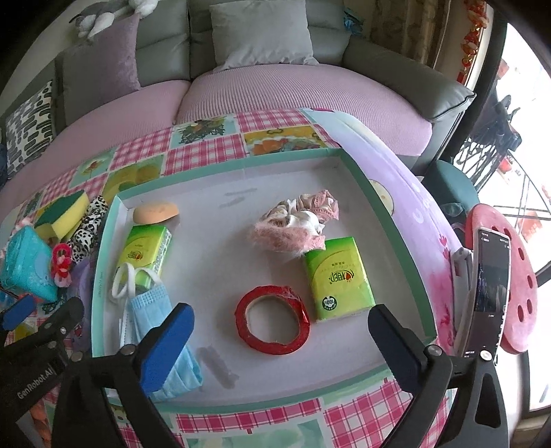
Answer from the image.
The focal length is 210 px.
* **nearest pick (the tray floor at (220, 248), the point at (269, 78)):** the tray floor at (220, 248)
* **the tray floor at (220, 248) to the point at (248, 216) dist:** 45 millimetres
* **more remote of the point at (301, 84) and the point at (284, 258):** the point at (301, 84)
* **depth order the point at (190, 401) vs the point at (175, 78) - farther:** the point at (175, 78)
